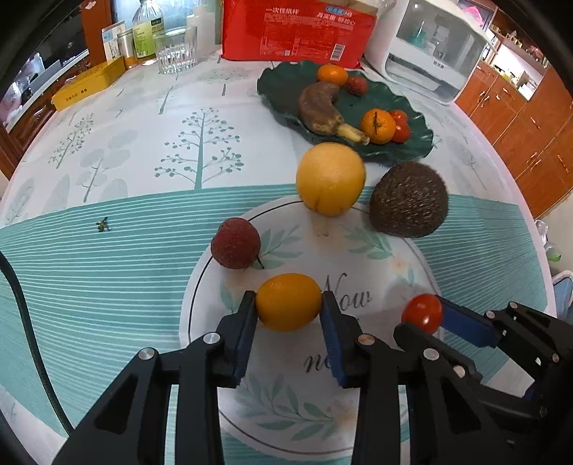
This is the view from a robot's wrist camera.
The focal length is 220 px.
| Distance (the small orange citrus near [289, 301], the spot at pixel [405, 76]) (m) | 0.55 |
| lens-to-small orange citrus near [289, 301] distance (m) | 0.11 |
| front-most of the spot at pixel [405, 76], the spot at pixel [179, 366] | spot at pixel [179, 366] |
